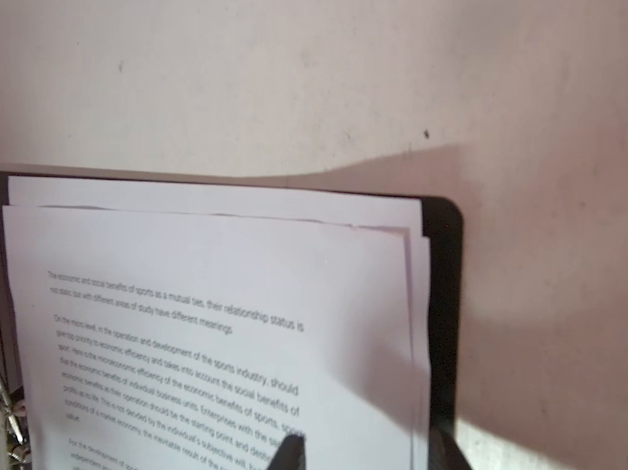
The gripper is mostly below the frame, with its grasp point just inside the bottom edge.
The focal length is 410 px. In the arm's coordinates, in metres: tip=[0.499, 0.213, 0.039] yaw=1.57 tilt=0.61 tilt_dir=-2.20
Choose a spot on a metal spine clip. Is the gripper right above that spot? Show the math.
Metal spine clip: at (2, 466)
Where the gripper would land: (399, 409)
Gap right in the image: about -0.210 m
Gap up in the image: about -0.078 m
Image right, in the arm's axes = (cos(yaw), sin(yaw)) = (cos(1.57), sin(1.57)) = (0.001, 1.000)
Image up, in the arm's axes = (-sin(yaw), cos(yaw)) = (-1.000, 0.001)
Move = gap right * image right + gap up * image up = -0.210 * (0.001, 1.000) + (-0.078) * (-1.000, 0.001) = (0.078, -0.210) m
New position = tip + move = (0.499, 0.213) + (0.078, -0.210) = (0.577, 0.003) m
Length of the move = sqrt(0.078^2 + (-0.210)^2) = 0.224 m
Lined up (within 0.02 m)? 0.224 >= 0.02, so no
